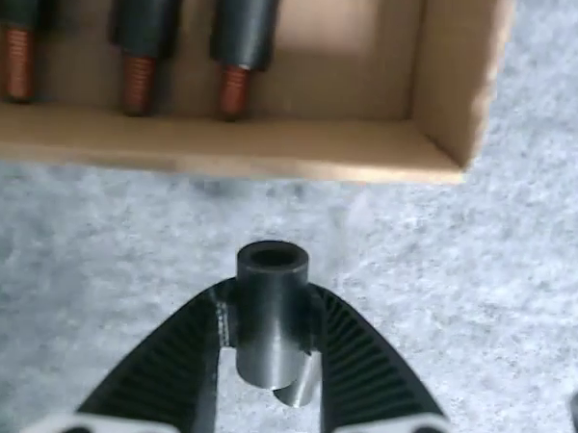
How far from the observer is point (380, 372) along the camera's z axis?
8.9 cm

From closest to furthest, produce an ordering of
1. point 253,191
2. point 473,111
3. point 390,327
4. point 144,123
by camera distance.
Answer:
point 473,111
point 144,123
point 253,191
point 390,327

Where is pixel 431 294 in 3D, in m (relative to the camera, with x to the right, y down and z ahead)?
(0.055, 0.031, 0.170)

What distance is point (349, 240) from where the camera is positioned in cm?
16.2

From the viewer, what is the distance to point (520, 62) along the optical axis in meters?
0.138

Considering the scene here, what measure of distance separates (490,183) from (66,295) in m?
0.165

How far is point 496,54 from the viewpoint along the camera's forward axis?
92 mm

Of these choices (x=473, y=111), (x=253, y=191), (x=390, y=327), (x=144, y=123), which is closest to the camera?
(x=473, y=111)

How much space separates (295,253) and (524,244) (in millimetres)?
96

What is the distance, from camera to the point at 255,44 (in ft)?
0.400

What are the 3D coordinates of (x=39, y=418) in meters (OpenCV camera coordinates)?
(-0.112, 0.091, 0.196)

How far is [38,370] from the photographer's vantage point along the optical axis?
0.186 m

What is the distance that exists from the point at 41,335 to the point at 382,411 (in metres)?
0.155

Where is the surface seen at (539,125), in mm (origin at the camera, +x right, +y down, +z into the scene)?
(84, -30, 145)

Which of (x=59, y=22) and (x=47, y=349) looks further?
(x=47, y=349)

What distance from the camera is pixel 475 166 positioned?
5.93 inches

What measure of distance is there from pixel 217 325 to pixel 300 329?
2.1cm

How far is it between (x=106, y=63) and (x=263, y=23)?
0.054m

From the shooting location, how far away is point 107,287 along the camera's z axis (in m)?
0.171

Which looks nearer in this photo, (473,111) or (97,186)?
(473,111)

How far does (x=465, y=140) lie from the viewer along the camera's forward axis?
0.101 meters

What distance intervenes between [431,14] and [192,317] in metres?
0.108

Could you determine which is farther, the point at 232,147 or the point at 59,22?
the point at 59,22
